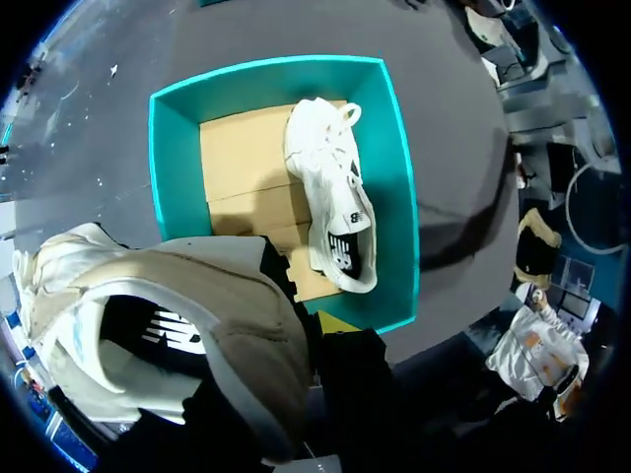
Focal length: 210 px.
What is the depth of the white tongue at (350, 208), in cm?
25.8
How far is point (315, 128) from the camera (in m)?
0.252
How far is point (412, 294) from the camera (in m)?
0.248
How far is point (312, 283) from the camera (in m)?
0.368
